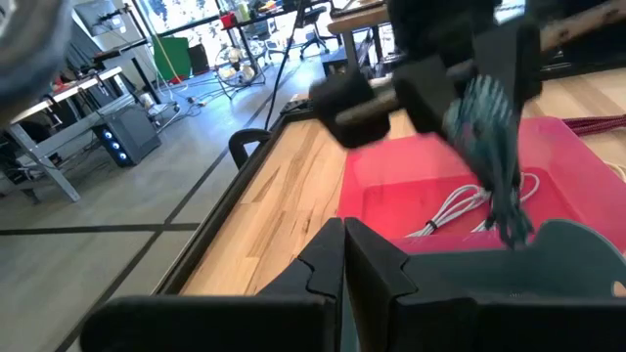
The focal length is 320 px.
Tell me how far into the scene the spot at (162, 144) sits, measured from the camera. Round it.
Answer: It's roughly 154 in from the lens.
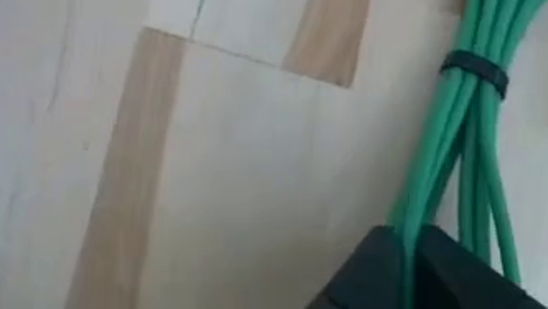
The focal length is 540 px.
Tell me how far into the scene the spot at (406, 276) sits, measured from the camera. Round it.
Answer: It's roughly 4 in from the lens.
